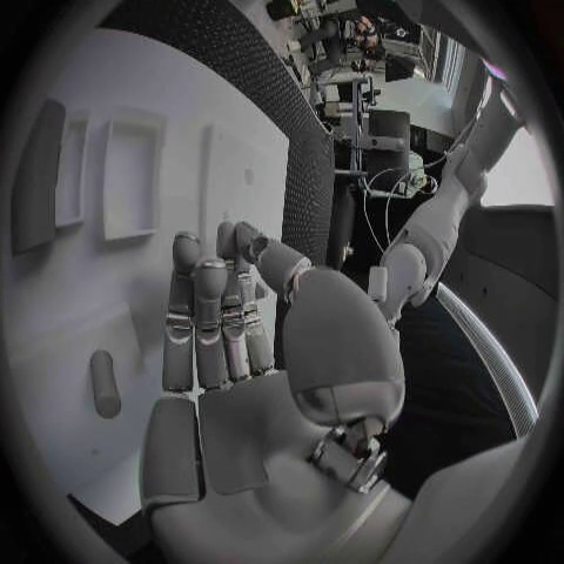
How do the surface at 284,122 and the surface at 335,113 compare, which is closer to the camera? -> surface at 284,122
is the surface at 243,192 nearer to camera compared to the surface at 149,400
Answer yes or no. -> no
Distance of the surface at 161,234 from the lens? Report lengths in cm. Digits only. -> 10.6
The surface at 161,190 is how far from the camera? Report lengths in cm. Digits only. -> 9.7
